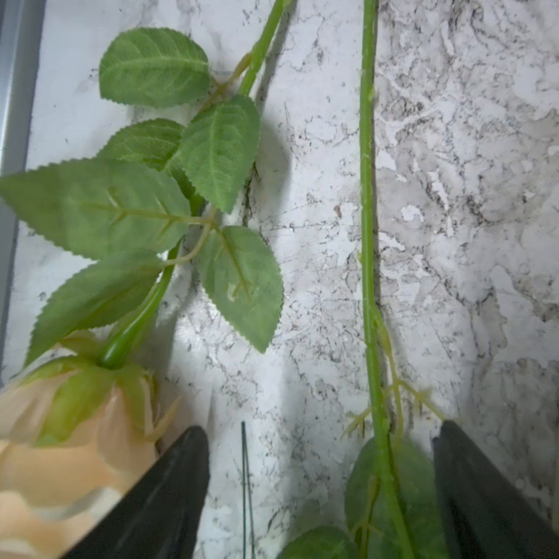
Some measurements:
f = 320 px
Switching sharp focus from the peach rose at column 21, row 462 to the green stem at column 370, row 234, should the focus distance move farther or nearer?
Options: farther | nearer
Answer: farther
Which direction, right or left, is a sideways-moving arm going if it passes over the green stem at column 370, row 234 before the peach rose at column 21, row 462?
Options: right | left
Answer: left
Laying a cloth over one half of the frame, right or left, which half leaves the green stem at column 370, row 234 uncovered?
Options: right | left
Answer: left
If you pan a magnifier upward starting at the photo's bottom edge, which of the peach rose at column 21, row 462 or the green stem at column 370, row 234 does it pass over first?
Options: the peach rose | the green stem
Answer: the peach rose
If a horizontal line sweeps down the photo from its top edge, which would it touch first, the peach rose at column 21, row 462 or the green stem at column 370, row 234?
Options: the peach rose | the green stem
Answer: the green stem
